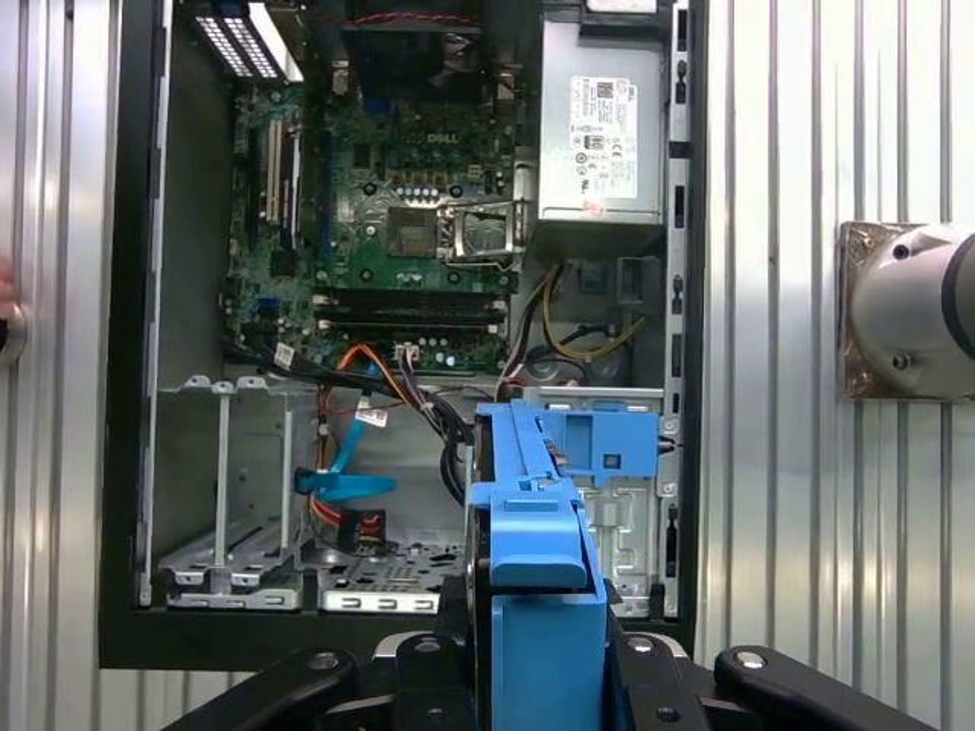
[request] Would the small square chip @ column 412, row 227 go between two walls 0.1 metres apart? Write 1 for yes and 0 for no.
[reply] 1
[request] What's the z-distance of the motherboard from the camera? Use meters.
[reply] 0.519 metres
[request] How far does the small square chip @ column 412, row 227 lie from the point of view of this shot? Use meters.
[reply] 0.518 metres
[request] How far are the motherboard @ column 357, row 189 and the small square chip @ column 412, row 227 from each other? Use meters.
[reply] 0.058 metres
